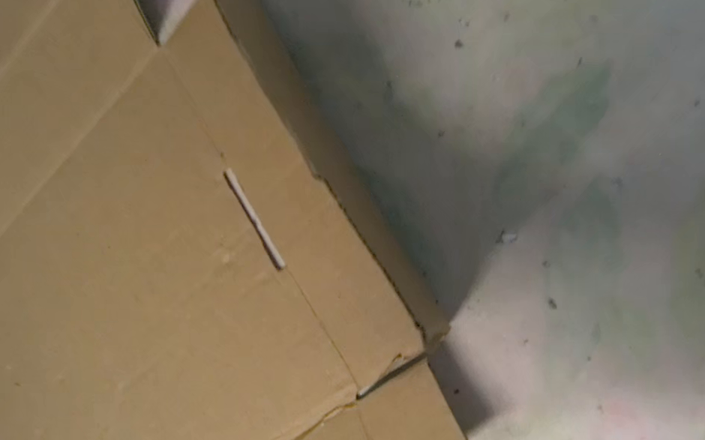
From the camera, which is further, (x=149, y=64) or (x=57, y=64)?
(x=57, y=64)

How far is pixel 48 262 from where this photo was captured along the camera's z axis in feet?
0.813

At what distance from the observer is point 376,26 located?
0.539ft

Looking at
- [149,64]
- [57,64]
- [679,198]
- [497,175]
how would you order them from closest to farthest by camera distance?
[679,198], [497,175], [149,64], [57,64]

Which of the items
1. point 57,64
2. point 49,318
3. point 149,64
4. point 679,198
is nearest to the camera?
point 679,198

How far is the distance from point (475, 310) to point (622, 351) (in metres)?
0.045

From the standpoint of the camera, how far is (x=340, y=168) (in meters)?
0.169

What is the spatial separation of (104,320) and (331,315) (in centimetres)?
11.1

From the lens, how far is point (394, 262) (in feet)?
0.534

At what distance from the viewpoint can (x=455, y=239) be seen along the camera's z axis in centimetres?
15.9

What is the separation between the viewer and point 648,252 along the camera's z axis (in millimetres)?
132

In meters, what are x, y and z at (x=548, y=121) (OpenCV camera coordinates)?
(0.058, -0.027, 0.142)

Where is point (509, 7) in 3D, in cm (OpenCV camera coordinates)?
(4.7, -5.8, 14.4)

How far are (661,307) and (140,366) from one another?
203 millimetres

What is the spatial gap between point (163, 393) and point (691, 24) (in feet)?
0.750

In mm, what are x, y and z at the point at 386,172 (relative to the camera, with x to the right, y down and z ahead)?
(13, -14, 168)

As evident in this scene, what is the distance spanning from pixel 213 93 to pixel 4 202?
12.3 centimetres

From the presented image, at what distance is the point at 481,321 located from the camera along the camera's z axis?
0.158 meters

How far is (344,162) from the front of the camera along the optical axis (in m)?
0.171

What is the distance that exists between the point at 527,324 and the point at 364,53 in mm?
97

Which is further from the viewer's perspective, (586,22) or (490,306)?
(490,306)

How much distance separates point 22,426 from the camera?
0.902 ft

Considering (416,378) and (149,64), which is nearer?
(416,378)
